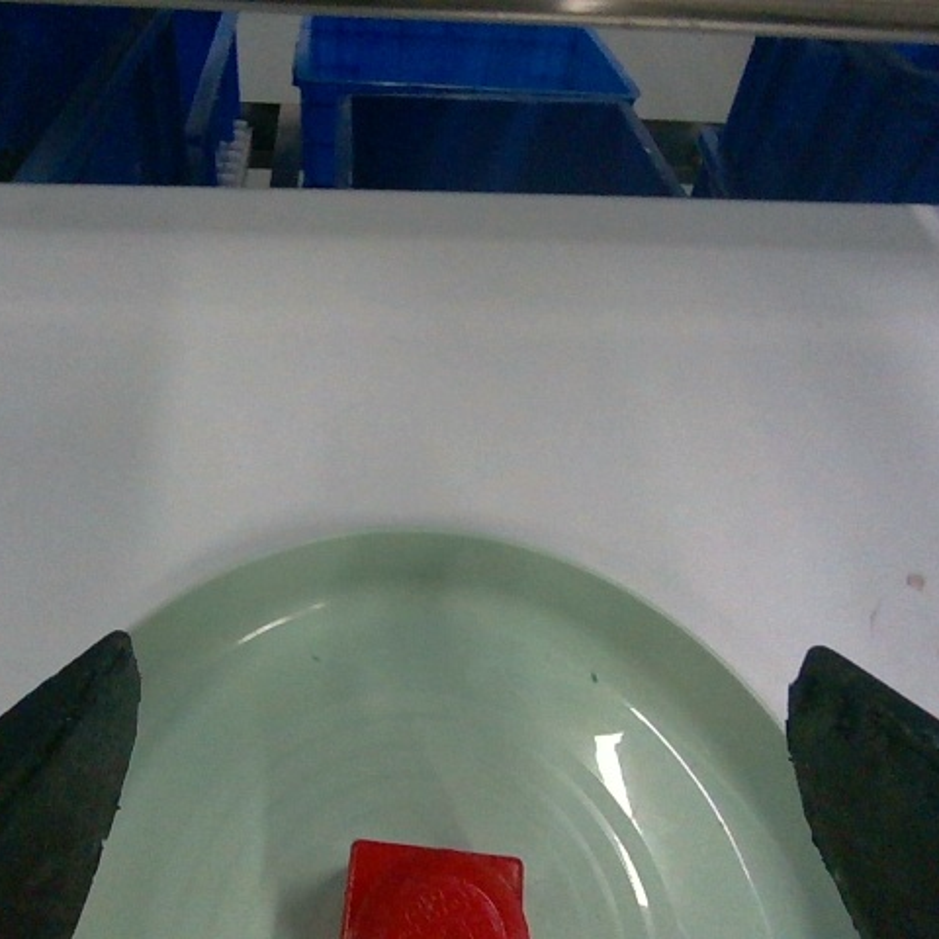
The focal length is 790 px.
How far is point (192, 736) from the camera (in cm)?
17.4
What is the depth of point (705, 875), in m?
0.166
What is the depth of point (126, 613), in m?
0.195
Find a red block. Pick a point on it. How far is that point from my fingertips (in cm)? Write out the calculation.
Where the fingertips would meet: at (465, 666), depth ≈ 10.1 cm
Red block: at (433, 896), depth ≈ 11.7 cm
Forward = object depth − fingertip depth = 11.7 − 10.1 = 1.6 cm
Right of the fingertips ≈ -0.3 cm
Down from the fingertips ≈ 3.8 cm
Straight-line distance = √(forward² + right² + down²) = √(1.6² + (-0.3)² + 3.8²) = 4.1 cm
